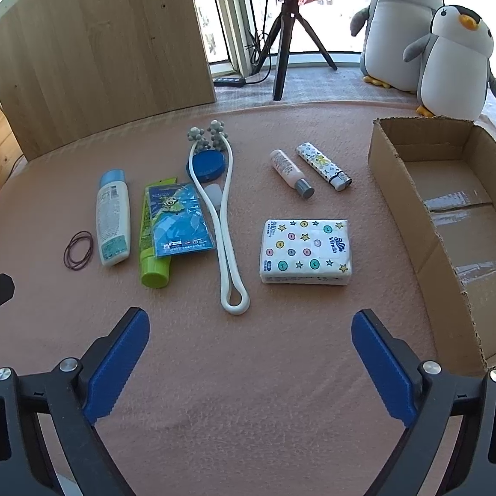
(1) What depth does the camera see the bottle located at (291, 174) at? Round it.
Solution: It's roughly 28 centimetres from the lens.
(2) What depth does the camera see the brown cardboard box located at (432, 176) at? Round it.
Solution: It's roughly 26 centimetres from the lens.
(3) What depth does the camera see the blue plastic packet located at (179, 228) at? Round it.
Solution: It's roughly 26 centimetres from the lens.
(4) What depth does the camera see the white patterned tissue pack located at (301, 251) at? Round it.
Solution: It's roughly 21 centimetres from the lens.
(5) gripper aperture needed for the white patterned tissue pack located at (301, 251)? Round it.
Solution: It measures about 7 centimetres.
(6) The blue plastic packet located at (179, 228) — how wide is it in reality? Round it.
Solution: The blue plastic packet located at (179, 228): about 6 centimetres.
